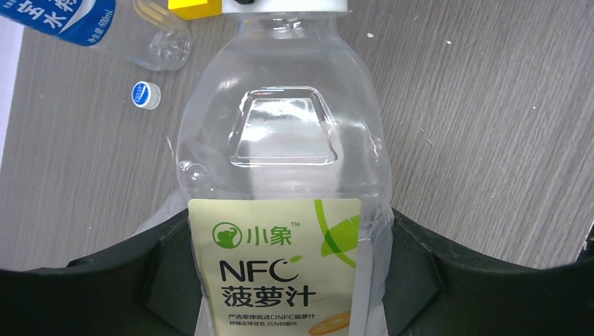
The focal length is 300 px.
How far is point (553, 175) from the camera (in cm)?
21.1
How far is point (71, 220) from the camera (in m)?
0.413
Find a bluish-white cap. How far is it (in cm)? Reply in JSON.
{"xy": [145, 90], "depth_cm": 33.6}
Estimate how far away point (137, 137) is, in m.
0.362
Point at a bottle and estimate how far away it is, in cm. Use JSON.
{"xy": [127, 28], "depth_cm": 25.5}
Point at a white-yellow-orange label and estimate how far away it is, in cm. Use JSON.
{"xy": [275, 246], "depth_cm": 9.2}
